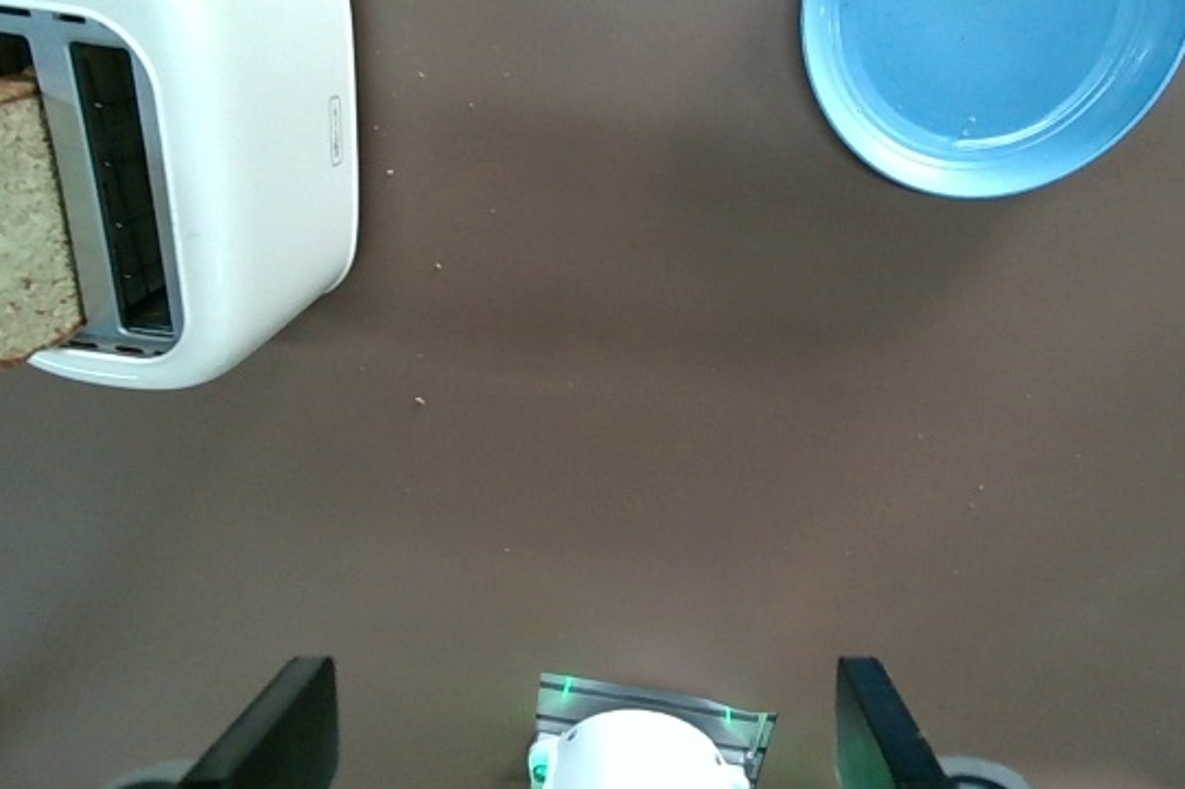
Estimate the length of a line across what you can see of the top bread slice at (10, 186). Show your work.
Actual span: about 11.8 cm
Opposite edges: (10, 77), (10, 366)
Apparent span = 366 - 77 = 289 px
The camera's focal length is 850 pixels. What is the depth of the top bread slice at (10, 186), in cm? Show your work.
Depth = focal length * actual span / apparent span = 850 * 11.8 / 289 = 34.7 cm
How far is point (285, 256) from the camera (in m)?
0.426
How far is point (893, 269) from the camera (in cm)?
51.9
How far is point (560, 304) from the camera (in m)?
0.545
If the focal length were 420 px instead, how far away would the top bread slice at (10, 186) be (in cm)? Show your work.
Depth = focal length * actual span / apparent span = 420 * 11.8 / 289 = 17.1 cm
